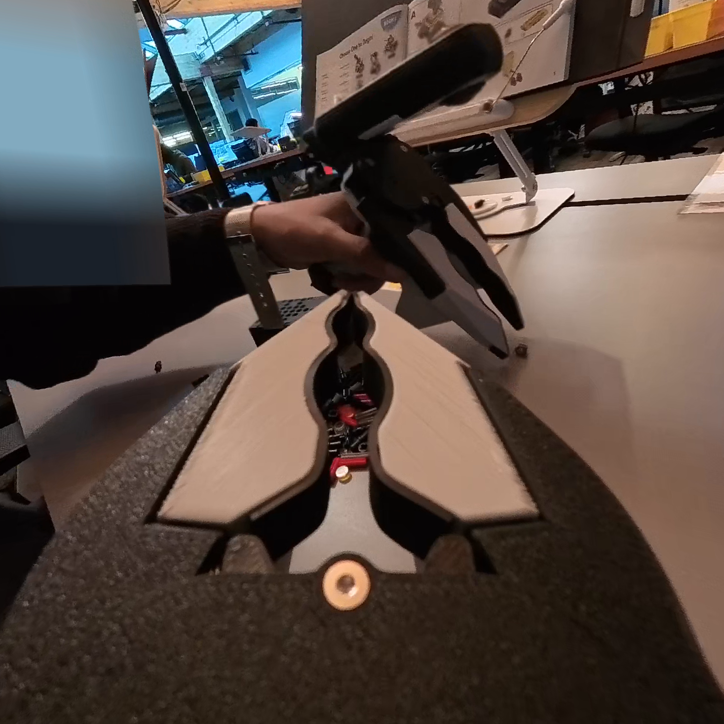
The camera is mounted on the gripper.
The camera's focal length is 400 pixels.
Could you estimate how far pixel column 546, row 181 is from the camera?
about 607 mm
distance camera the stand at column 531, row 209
about 504 mm
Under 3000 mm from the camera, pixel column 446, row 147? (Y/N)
Y
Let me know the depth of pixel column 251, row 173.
about 3108 mm
